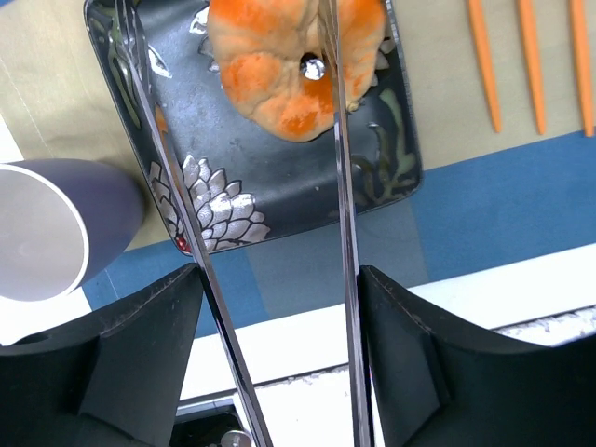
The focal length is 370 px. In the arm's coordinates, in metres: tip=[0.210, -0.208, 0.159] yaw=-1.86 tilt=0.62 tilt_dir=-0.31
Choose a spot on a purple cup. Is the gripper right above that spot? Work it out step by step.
Purple cup: at (56, 224)
Spot straight below the gripper: (285, 207)
Error right in the picture ≈ -0.167 m
Error up in the picture ≈ -0.011 m
Picture right, in the arm's axes = (cos(yaw), sin(yaw)) = (cos(-1.86), sin(-1.86)) = (-0.285, -0.958)
Picture up, in the arm's axes = (-sin(yaw), cos(yaw)) = (0.958, -0.285)
Move = error right * picture right + error up * picture up = -0.167 * (-0.285, -0.958) + (-0.011) * (0.958, -0.285) = (0.037, 0.163) m
Target = tip + move = (0.210, -0.208) + (0.037, 0.163) = (0.247, -0.045) m
Length of the move = sqrt(0.037^2 + 0.163^2) = 0.167 m
Lined up (within 0.02 m)? 0.167 >= 0.02, so no
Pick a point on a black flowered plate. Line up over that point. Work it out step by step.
Black flowered plate: at (280, 186)
Spot straight below the gripper: (285, 207)
Error right in the picture ≈ -0.004 m
Error up in the picture ≈ 0.016 m
Picture right, in the arm's axes = (cos(yaw), sin(yaw)) = (cos(-1.86), sin(-1.86)) = (-0.285, -0.958)
Picture up, in the arm's axes = (-sin(yaw), cos(yaw)) = (0.958, -0.285)
Move = error right * picture right + error up * picture up = -0.004 * (-0.285, -0.958) + 0.016 * (0.958, -0.285) = (0.016, -0.001) m
Target = tip + move = (0.210, -0.208) + (0.016, -0.001) = (0.226, -0.209) m
Length of the move = sqrt(0.016^2 + (-0.001)^2) = 0.016 m
Lined up already (within 0.02 m)? 0.016 < 0.02, so yes
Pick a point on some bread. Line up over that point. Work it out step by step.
Bread: at (298, 65)
Spot straight below the gripper: (285, 207)
Error right in the picture ≈ 0.009 m
Error up in the picture ≈ 0.096 m
Picture right, in the arm's axes = (cos(yaw), sin(yaw)) = (cos(-1.86), sin(-1.86)) = (-0.285, -0.958)
Picture up, in the arm's axes = (-sin(yaw), cos(yaw)) = (0.958, -0.285)
Move = error right * picture right + error up * picture up = 0.009 * (-0.285, -0.958) + 0.096 * (0.958, -0.285) = (0.089, -0.036) m
Target = tip + move = (0.210, -0.208) + (0.089, -0.036) = (0.299, -0.244) m
Length of the move = sqrt(0.089^2 + (-0.036)^2) = 0.096 m
Lined up already (within 0.02 m)? 0.096 >= 0.02, so no
